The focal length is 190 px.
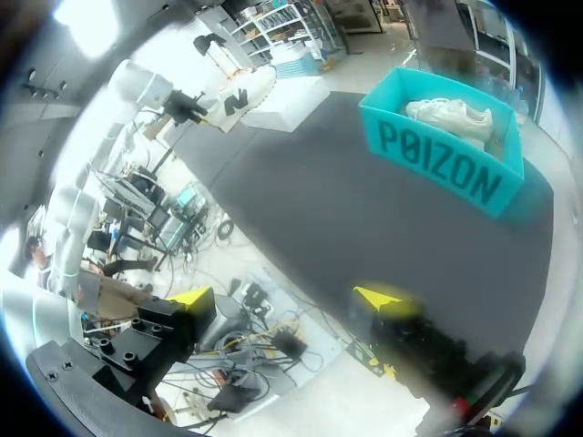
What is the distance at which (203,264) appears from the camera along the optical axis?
1724 millimetres

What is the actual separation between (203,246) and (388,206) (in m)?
1.808

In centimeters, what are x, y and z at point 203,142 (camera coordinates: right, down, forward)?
(-53.4, -51.3, 110.5)

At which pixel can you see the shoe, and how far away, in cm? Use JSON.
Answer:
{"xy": [239, 96], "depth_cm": 48.9}

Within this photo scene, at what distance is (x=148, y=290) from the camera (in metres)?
2.089

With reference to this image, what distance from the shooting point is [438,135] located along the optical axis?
25.0cm

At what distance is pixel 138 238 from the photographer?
173.0 cm

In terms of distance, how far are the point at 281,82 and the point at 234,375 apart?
65.19 inches

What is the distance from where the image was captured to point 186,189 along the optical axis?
2259mm

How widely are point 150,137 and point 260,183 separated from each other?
406.8 cm

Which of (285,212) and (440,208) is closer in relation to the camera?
(440,208)

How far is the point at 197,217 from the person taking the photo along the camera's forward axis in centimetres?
201.6

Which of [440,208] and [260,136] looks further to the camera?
[260,136]

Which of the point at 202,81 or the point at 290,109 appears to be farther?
the point at 202,81

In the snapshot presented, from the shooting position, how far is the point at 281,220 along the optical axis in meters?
0.527

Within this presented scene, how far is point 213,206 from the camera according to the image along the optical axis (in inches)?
79.83

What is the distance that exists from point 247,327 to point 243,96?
4.066 ft

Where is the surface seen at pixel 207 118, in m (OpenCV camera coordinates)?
(-0.257, -0.337, 0.533)
